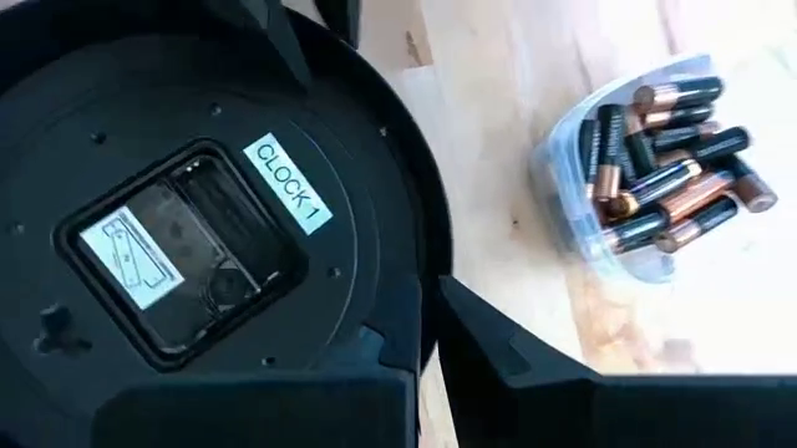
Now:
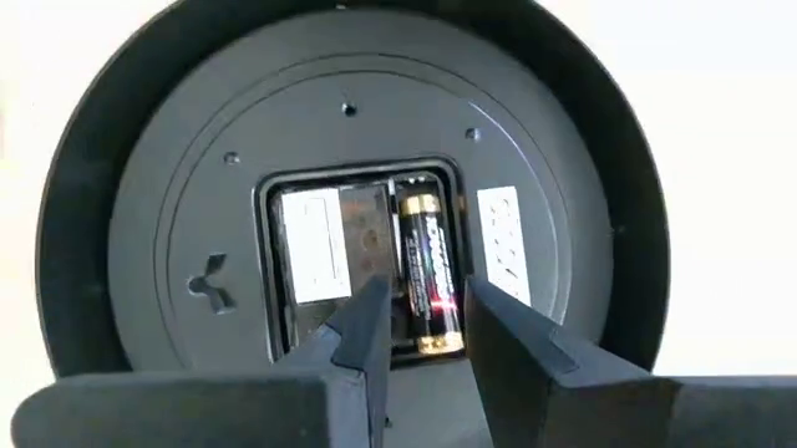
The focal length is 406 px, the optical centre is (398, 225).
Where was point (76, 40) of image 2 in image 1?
out of view
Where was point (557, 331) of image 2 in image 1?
on the gripper
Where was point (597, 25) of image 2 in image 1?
out of view
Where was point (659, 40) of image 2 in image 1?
out of view
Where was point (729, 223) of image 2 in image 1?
[524, 45]
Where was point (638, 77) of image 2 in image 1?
out of view
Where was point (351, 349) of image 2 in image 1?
on the gripper
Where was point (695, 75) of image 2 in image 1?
out of view
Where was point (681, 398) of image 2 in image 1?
on the gripper
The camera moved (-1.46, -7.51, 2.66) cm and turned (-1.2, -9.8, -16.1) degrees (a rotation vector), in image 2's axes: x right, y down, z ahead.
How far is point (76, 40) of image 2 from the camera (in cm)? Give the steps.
In image 1: out of view, so can't triangulate
Estimated depth ≈ 16.1 cm
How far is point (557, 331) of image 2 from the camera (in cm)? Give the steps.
In image 1: it moves with the camera, so can't triangulate
Estimated depth ≈ 7.3 cm
